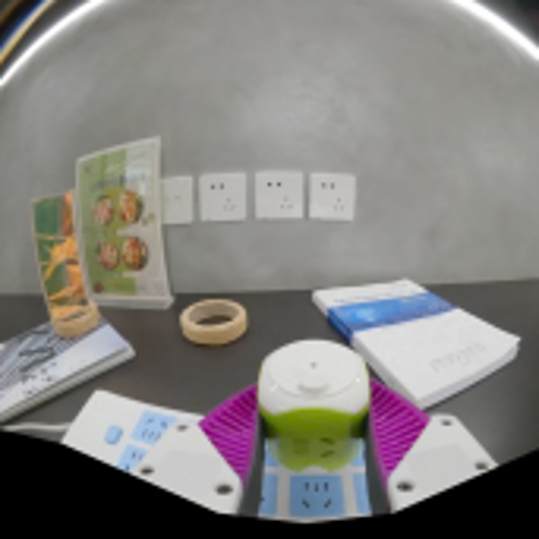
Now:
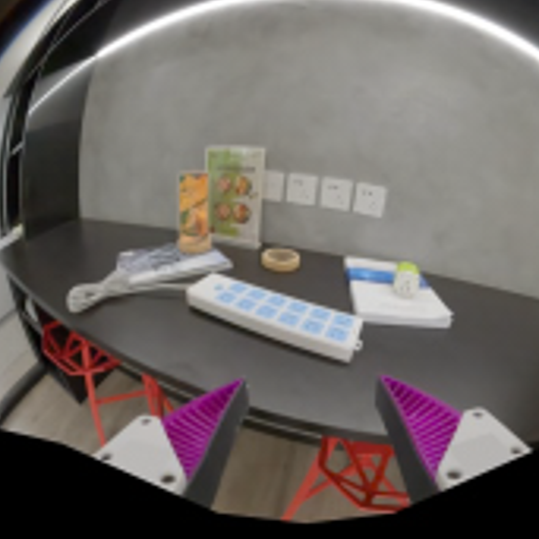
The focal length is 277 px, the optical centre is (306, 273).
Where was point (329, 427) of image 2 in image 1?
out of view
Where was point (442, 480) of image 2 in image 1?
on the gripper
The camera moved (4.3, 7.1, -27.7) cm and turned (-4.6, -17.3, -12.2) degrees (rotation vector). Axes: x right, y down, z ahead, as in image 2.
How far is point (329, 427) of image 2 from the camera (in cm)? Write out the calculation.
In image 1: out of view, so can't triangulate
Depth by eye ≈ 31.1 cm
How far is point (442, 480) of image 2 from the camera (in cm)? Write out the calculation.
In image 1: it moves with the camera, so can't triangulate
Depth by eye ≈ 5.6 cm
